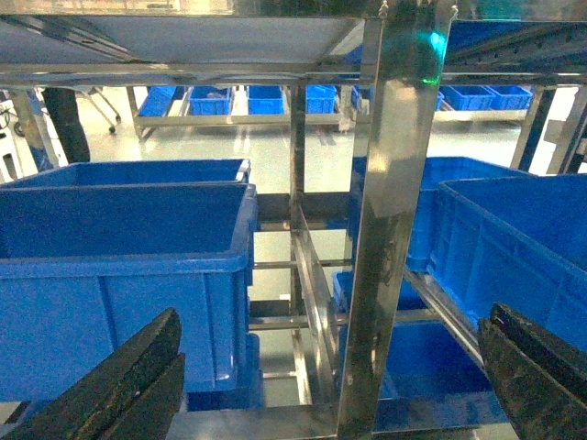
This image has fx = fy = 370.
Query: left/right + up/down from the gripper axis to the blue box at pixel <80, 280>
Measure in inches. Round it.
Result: 9 inches left and 6 inches down.
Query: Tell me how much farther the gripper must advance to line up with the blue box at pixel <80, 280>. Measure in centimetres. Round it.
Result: 21 centimetres.
